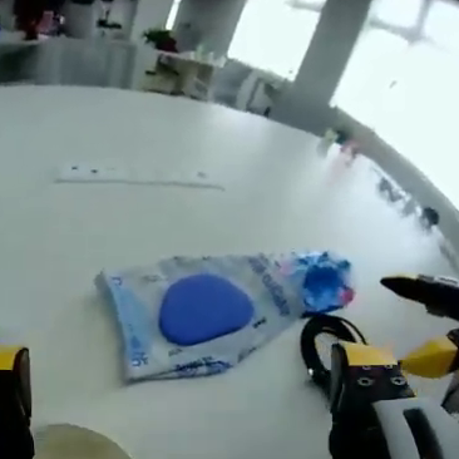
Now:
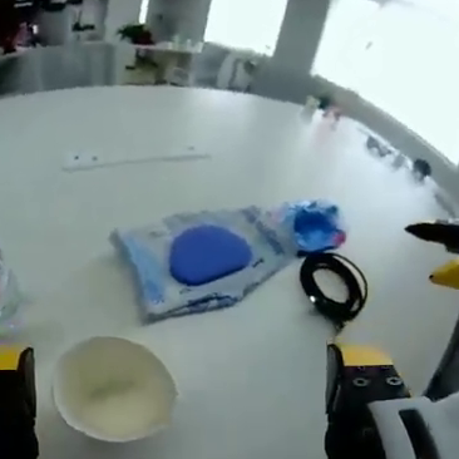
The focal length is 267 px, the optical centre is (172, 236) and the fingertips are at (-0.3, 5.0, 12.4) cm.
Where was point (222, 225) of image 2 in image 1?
[225, 275]
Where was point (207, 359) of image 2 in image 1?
[189, 432]
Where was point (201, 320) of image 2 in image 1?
[188, 386]
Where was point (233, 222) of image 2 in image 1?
[238, 272]
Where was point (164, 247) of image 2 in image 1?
[157, 296]
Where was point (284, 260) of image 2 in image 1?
[287, 321]
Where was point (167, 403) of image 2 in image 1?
out of view
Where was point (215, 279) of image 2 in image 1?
[208, 339]
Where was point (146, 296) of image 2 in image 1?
[127, 355]
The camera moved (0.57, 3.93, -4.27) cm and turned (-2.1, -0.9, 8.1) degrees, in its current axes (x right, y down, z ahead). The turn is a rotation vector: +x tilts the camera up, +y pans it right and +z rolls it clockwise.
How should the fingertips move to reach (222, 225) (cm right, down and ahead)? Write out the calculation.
Same point in image 1: (225, 275)
Lens distortion: small
Without the rotation = (225, 275) rotated by (2.1, 0.9, -8.1) degrees = (233, 257)
Disparity in y = 257 - 225 = 32 px
Pixels from centre = 257 - 236 = 21 px
Depth = (focal length * move down - pixels from centre * move ahead) / disparity = (267 * 3.93 - 21 * (-4.27)) / 32 = (1049.31 - (-89.67)) / 32 = 1138.98 / 32 = 35.6 cm
Right of the camera = (x - centre x) * depth / focal length = (222 - 172) * 35.6 / 267 = 6.7 cm
Down from the camera = (y - centre y) * depth / focal length = (225 - 236) * 35.6 / 267 = -1.5 cm
Offset = (right, down, depth) - fingertips = (6.7, -1.5, 35.6) - (-0.3, 5.0, 12.4) = (7.0, -6.5, 23.2) cm
If I closed now, would that point be between the fingertips? no
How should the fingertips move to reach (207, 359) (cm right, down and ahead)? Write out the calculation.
Same point in image 1: (189, 432)
Lens distortion: too large to triangulate
Depth by eye: about 23.2 cm
Right of the camera: about 3.3 cm
Down from the camera: about 11.6 cm
Offset = (right, down, depth) - fingertips = (3.3, 11.6, 23.2) - (-0.3, 5.0, 12.4) = (3.6, 6.6, 10.8) cm
If I closed now, would that point be between the fingertips? no
